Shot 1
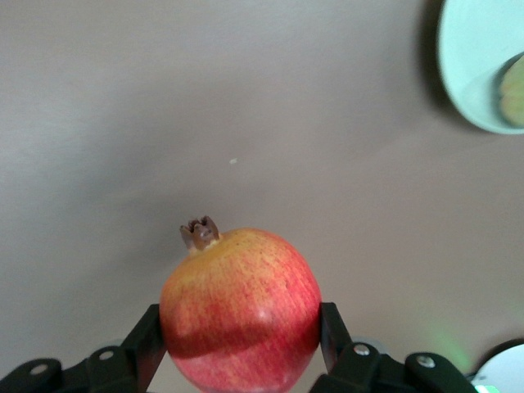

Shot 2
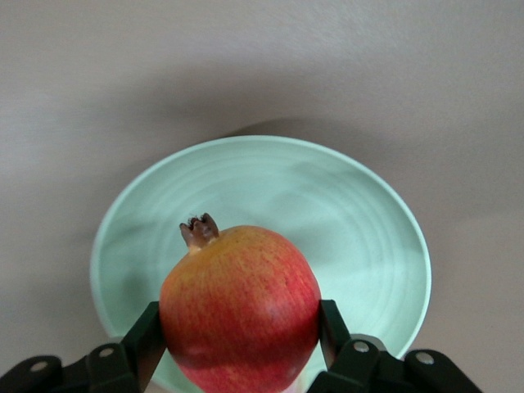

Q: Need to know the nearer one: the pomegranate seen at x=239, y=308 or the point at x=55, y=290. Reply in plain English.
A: Depth-wise, of the pomegranate seen at x=239, y=308 and the point at x=55, y=290, the nearer is the pomegranate seen at x=239, y=308.
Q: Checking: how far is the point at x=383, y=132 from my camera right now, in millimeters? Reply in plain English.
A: From the lens, the point at x=383, y=132 is about 197 mm away.
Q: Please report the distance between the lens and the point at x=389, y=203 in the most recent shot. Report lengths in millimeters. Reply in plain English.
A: The image puts the point at x=389, y=203 in the most recent shot at a depth of 194 mm.
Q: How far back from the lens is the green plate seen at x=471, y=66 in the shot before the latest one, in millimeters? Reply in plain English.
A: The green plate seen at x=471, y=66 in the shot before the latest one is at a depth of 319 mm.
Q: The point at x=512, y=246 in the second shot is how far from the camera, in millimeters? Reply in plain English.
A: In camera coordinates, the point at x=512, y=246 in the second shot has a depth of 223 mm.
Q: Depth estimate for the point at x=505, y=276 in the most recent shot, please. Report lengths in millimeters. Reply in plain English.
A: The estimated depth of the point at x=505, y=276 in the most recent shot from the camera is 232 mm.
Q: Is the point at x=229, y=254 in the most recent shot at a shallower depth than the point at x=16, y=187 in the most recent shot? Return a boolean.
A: True
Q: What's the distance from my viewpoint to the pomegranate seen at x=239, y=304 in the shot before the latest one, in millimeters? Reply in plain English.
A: Seen from the camera, the pomegranate seen at x=239, y=304 in the shot before the latest one lies at a depth of 121 mm.
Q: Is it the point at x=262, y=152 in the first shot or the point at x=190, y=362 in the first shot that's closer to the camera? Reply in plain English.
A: Between the point at x=190, y=362 in the first shot and the point at x=262, y=152 in the first shot, the nearer to the camera turns out to be the point at x=190, y=362 in the first shot.
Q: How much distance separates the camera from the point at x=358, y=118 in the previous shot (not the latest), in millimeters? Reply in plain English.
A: Seen from the camera, the point at x=358, y=118 in the previous shot (not the latest) lies at a depth of 338 mm.
